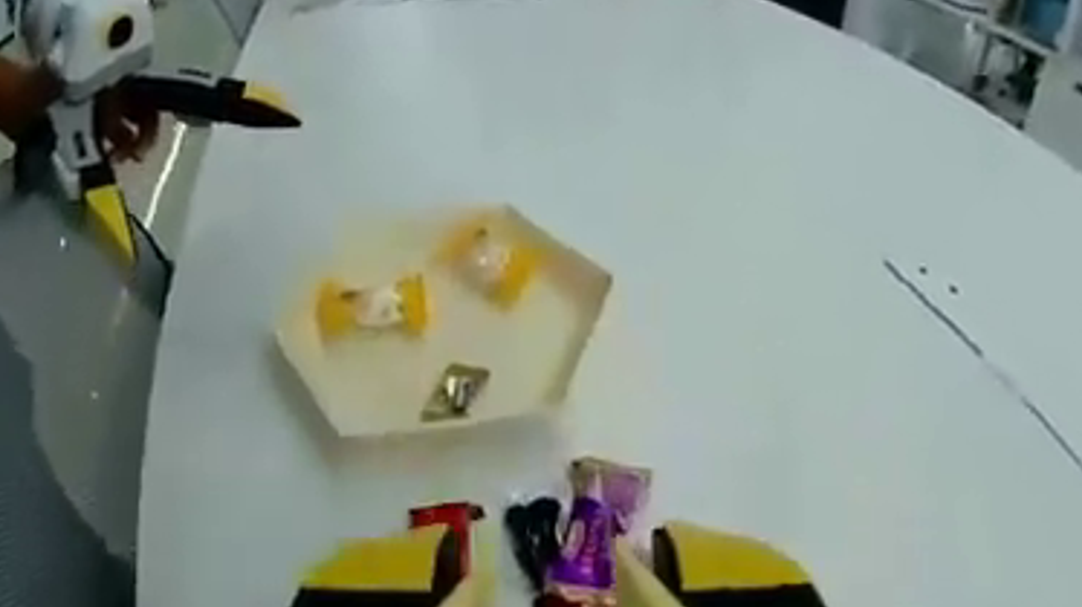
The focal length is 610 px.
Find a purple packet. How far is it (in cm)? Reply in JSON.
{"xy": [585, 562], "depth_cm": 25.2}
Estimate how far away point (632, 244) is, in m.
0.483
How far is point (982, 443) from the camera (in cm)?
32.1
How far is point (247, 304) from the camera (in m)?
0.404
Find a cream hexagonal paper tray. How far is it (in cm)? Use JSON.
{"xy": [368, 377], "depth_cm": 35.4}
